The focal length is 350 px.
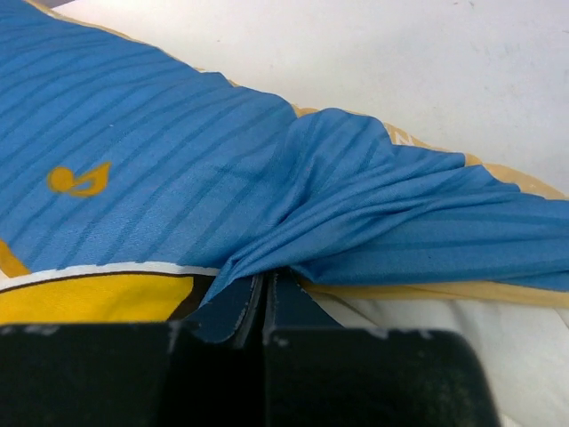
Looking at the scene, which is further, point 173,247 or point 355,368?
point 173,247

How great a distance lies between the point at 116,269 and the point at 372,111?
0.302 metres

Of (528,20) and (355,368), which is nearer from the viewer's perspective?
(355,368)

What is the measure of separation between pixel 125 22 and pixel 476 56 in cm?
37.5

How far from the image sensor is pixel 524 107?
0.348 m

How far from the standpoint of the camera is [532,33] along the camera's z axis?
14.04 inches

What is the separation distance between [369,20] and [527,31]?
162 millimetres

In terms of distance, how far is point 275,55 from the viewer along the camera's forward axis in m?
0.367

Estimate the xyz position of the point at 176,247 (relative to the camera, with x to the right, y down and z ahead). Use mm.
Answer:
(-39, 11, 129)

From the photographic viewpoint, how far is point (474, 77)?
0.354m

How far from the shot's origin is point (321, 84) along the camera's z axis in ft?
1.184

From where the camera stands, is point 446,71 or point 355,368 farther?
point 446,71

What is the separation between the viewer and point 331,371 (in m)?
0.030

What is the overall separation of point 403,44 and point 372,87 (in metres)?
0.058

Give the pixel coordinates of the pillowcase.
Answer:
(179, 151)

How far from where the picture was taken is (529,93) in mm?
349

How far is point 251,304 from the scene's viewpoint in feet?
0.289

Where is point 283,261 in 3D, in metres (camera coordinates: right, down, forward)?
(0.000, 0.015, 0.119)
